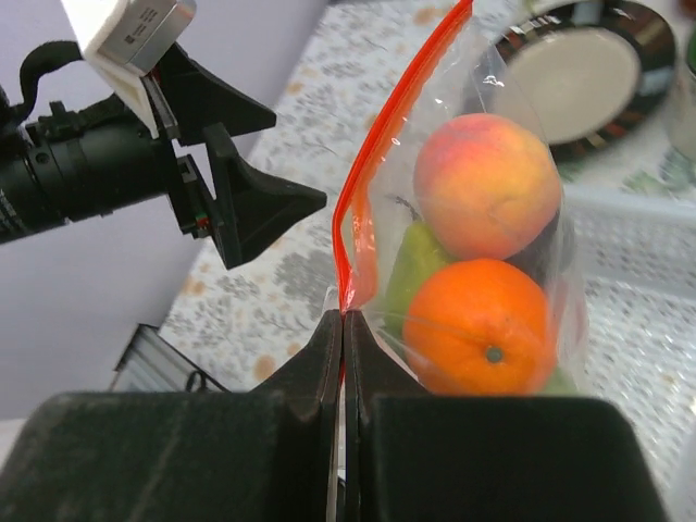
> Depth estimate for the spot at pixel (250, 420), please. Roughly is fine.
Looks like 3 cm.
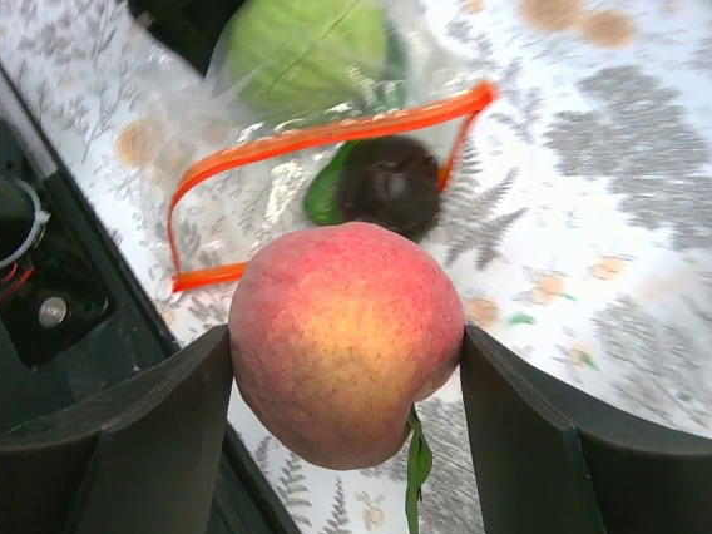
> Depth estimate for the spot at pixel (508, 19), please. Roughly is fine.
Looks like 34 cm.
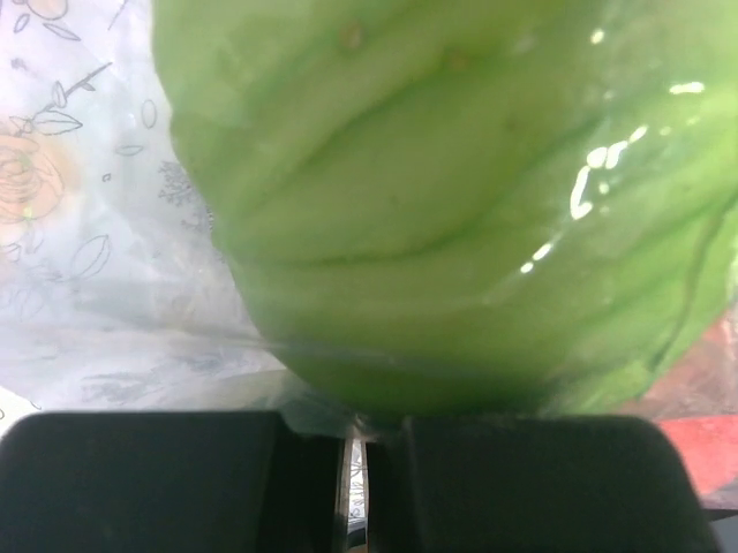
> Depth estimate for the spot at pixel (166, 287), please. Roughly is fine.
Looks like 15 cm.
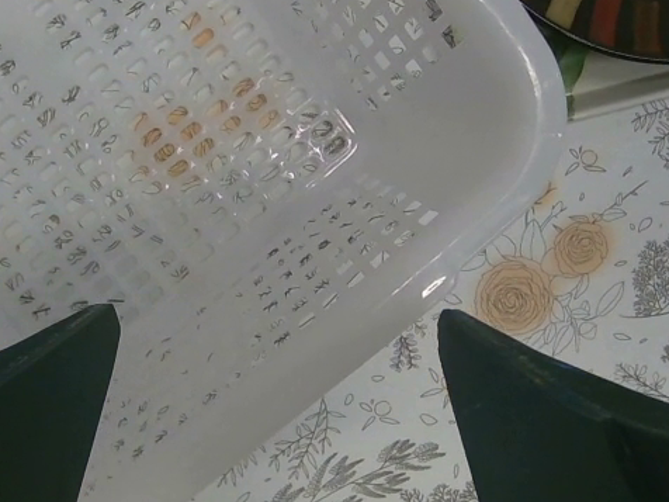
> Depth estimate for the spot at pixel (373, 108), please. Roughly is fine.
Looks like 26 cm.
